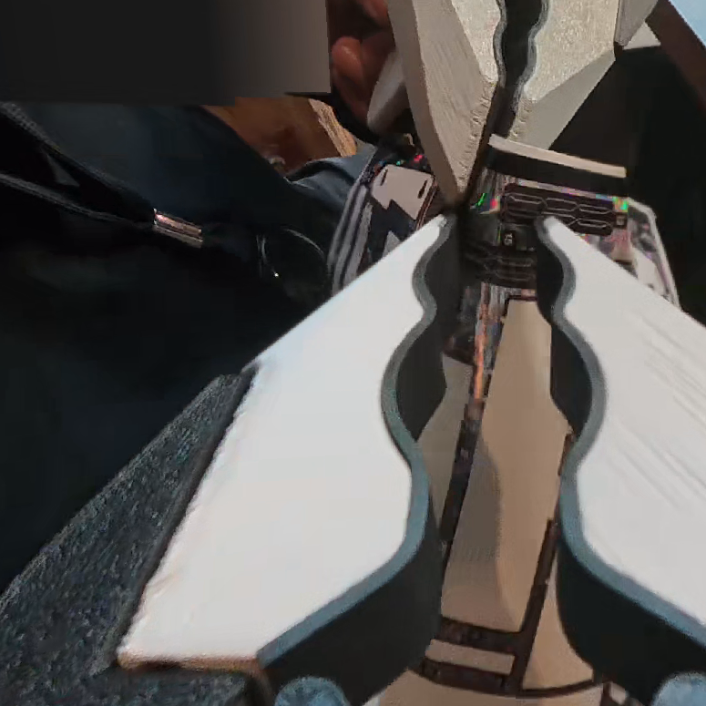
Find the depth of the sheet located at x=505, y=465. I need it in centimeters. Don't use digits.
=> sixteen centimetres
Does the camera see the point at x=524, y=153 from a shorter distance than the point at x=384, y=443? (Y/N)
=> N
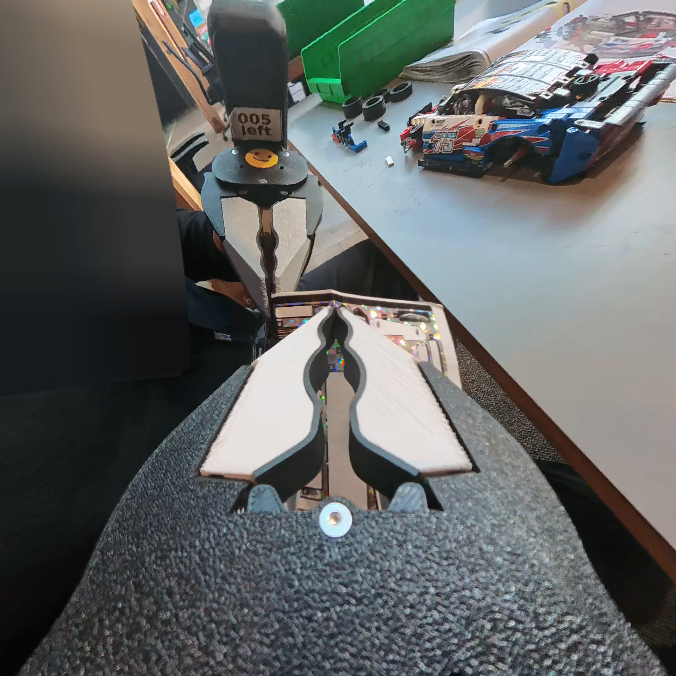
Find the depth of the point at x=329, y=234. I need it in centimeters. Don't use digits.
=> one hundred sixty-three centimetres
Does the camera see the grey table located at x=512, y=292 from a shorter distance than the instruction booklet located at x=450, y=62? (Y/N)
=> Y
